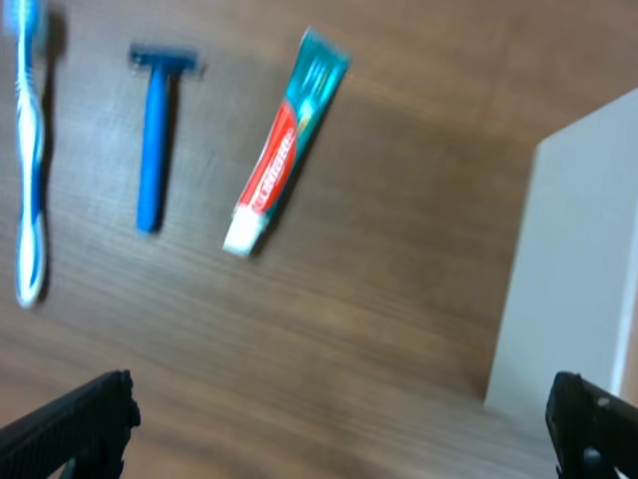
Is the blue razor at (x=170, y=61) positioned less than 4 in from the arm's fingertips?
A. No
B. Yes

A

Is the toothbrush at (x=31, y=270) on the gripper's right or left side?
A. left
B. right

A

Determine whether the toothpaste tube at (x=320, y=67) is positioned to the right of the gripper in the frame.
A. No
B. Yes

A

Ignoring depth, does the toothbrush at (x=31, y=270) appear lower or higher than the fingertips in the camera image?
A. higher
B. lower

A

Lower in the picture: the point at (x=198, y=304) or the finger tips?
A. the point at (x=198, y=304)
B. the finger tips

B

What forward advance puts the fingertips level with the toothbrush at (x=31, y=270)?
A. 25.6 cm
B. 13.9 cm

B

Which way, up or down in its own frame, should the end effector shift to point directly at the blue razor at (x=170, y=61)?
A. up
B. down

A

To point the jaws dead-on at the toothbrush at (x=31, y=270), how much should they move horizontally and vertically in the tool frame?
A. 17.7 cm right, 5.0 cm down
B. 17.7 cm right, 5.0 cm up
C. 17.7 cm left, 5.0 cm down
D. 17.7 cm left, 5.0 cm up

C

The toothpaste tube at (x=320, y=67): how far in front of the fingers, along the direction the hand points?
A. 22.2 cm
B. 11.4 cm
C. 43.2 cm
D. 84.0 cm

A

